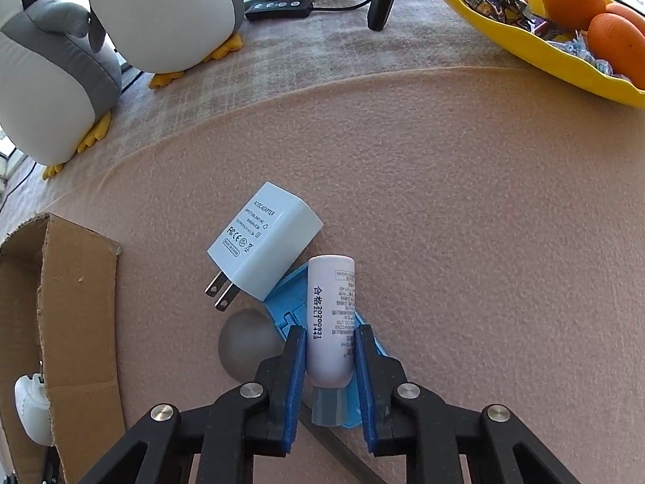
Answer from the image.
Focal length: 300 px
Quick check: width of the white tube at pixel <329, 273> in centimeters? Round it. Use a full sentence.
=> To grasp the white tube at pixel <329, 273>, the gripper must open about 2 cm.
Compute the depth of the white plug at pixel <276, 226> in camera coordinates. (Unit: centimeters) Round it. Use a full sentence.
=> Measured from the camera, the white plug at pixel <276, 226> is 12 cm away.
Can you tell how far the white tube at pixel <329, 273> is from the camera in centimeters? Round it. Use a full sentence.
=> The camera is separated from the white tube at pixel <329, 273> by 11 cm.
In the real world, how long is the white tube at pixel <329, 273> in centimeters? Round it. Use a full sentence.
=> In real life, the white tube at pixel <329, 273> is about 5 cm long.
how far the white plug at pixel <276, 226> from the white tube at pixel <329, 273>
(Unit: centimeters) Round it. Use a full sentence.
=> The vector from the white plug at pixel <276, 226> to the white tube at pixel <329, 273> has a length of 3 cm.
